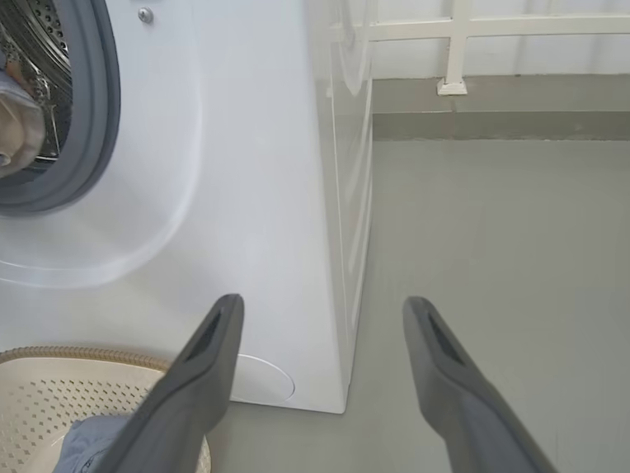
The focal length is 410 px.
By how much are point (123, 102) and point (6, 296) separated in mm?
295

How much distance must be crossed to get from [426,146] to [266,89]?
0.809m

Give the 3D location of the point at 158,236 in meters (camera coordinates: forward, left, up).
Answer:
(0.333, 0.130, -0.001)

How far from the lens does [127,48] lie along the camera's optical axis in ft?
0.809

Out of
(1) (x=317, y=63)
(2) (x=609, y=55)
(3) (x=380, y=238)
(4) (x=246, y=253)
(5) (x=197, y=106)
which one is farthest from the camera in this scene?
(2) (x=609, y=55)

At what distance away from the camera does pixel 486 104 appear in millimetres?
943

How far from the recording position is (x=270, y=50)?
21.4 cm

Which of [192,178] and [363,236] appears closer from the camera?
[192,178]

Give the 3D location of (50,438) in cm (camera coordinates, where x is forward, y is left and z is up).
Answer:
(49.2, 33.5, -25.7)

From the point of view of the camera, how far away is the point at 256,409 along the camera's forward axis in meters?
0.495

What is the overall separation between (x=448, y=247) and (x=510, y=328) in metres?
0.177

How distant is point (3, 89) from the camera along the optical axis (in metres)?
0.297

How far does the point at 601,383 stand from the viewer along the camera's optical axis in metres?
0.472

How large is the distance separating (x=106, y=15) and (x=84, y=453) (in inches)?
16.84

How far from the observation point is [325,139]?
25.5 cm

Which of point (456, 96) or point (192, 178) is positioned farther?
point (456, 96)

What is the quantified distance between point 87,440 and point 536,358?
54.4 centimetres

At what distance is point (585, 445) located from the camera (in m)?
0.421

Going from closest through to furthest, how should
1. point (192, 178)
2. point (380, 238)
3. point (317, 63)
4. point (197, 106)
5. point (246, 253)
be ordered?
point (317, 63) < point (197, 106) < point (192, 178) < point (246, 253) < point (380, 238)

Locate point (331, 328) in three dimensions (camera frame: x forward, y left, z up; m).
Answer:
(0.360, -0.016, -0.084)

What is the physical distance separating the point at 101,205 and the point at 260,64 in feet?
0.670

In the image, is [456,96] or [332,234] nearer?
[332,234]

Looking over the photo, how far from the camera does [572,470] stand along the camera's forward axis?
0.401 m
